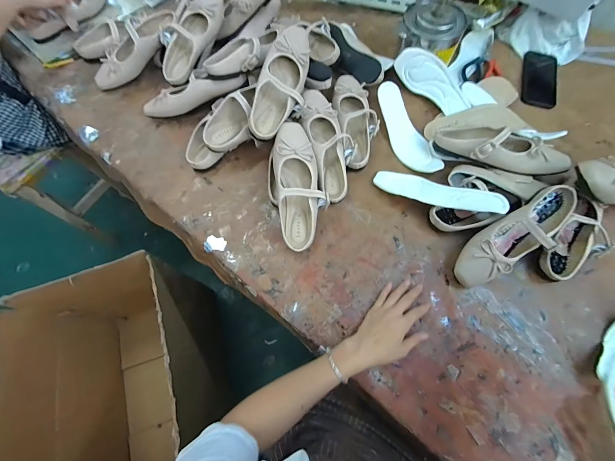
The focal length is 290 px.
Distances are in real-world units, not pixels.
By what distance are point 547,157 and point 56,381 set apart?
135.1 cm

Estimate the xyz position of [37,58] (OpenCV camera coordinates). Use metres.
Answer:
(-0.708, -0.452, 0.750)

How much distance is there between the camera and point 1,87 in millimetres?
737

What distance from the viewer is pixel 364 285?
0.534 meters

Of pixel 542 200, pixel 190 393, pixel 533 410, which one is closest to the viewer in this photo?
pixel 533 410

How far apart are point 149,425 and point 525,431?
116.1 cm

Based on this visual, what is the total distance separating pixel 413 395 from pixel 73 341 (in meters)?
1.039

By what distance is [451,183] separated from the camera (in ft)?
1.918

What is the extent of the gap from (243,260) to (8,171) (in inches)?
33.56

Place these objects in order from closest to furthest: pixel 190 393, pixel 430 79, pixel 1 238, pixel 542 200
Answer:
pixel 542 200, pixel 430 79, pixel 190 393, pixel 1 238

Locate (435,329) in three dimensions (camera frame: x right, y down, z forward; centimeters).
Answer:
(22.5, 17.4, 50.3)

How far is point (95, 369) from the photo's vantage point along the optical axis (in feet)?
3.202

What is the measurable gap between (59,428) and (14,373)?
0.211 m

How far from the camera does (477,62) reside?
0.718 metres

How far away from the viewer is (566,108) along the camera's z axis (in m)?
0.751

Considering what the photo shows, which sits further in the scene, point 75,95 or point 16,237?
point 16,237

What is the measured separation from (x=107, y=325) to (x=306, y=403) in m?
1.060

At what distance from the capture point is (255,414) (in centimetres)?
38.6

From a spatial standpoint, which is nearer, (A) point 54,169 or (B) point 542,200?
(B) point 542,200

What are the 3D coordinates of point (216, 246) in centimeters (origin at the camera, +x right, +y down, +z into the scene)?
(-18.0, 3.1, 56.6)

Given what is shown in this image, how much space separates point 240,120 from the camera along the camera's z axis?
602 millimetres

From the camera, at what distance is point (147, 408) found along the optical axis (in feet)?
3.450

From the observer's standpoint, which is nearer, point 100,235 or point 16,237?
point 100,235
